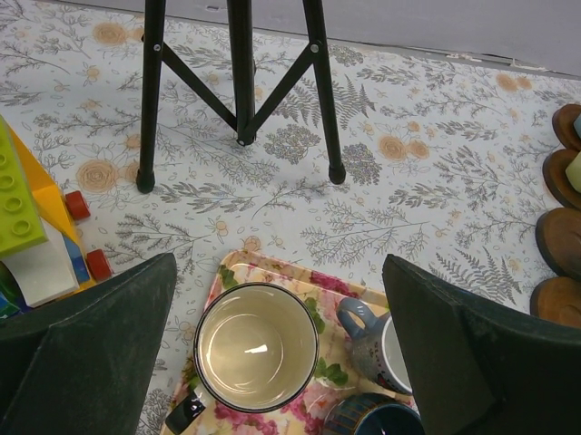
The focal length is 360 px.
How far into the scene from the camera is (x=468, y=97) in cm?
55.5

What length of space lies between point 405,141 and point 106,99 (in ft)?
1.24

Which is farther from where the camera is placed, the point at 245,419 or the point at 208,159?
the point at 208,159

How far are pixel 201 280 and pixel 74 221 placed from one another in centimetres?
13.4

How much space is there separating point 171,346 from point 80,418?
0.834ft

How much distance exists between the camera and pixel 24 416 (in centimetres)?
6.6

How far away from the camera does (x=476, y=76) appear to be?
0.58 m

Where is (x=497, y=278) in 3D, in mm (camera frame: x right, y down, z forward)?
(262, 71, 432)

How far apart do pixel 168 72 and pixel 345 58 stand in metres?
0.25

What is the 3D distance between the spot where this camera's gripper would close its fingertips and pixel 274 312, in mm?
168

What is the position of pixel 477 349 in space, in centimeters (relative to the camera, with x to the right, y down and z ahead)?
(4.4, 2.9, 8.0)

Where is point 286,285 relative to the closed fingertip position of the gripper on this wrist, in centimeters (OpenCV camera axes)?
(0.4, 4.8, 21.4)

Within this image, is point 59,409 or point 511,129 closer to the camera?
point 59,409

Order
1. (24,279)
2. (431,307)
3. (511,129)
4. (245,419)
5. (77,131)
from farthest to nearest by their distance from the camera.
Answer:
(511,129), (77,131), (245,419), (24,279), (431,307)

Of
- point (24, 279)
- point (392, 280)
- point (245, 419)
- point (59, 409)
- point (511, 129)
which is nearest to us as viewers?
point (59, 409)

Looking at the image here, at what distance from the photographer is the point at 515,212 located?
482 mm

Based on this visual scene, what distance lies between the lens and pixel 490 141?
0.53 meters

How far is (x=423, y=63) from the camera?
22.10 inches

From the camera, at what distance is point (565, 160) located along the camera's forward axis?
53.2 centimetres

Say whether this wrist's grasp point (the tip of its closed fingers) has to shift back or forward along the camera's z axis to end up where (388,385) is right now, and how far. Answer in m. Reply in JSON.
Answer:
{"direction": "forward", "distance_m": 0.126}

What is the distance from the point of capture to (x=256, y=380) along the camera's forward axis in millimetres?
318

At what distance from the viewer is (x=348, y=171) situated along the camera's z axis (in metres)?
0.44

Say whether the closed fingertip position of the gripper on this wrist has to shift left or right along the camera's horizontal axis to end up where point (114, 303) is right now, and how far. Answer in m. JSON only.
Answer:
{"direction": "left", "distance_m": 0.044}

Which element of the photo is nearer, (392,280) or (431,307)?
(431,307)

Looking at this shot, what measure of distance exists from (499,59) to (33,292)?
0.77 m

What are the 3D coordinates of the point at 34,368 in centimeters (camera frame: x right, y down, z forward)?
(-4.6, 2.8, 6.6)

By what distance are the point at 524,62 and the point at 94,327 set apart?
0.81 meters
